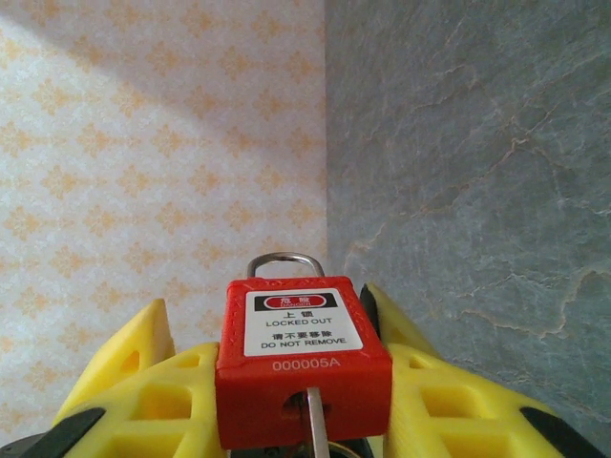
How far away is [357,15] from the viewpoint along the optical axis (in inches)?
19.61

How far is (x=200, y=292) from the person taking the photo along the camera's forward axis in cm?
72.2

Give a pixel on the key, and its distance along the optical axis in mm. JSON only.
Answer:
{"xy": [317, 420], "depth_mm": 74}

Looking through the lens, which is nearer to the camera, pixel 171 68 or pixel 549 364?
pixel 549 364

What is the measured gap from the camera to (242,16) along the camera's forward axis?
679 millimetres

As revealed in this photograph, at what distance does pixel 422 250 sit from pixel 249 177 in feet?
1.419

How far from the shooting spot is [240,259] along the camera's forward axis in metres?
0.734

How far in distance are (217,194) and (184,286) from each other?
188 mm

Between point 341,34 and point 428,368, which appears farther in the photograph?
point 341,34

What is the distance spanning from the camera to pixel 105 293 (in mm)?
679

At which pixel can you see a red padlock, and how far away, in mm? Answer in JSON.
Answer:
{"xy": [304, 358], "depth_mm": 80}

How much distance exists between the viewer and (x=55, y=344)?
66.8 cm

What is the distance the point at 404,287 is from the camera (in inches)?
16.12

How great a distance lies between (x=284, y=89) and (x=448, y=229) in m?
0.499

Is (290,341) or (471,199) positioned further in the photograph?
(471,199)

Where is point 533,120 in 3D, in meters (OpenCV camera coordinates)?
(0.141, -0.067, 0.234)

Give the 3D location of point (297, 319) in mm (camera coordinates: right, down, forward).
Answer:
(-3, 23, 93)

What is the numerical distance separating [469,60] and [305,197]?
48.6cm

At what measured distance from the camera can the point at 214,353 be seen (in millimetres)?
86
